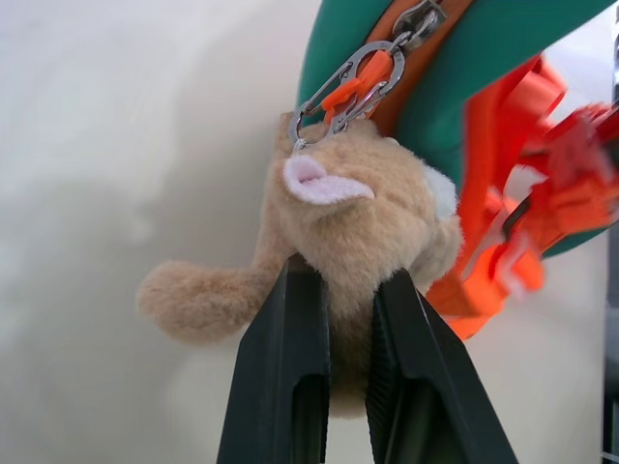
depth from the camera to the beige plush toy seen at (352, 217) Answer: 2.9 in.
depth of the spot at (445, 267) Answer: 3.8 in.
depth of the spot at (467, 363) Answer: 2.6 in.
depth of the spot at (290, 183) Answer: 3.0 in.
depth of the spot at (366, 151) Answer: 3.5 in.
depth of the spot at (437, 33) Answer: 3.3 in.
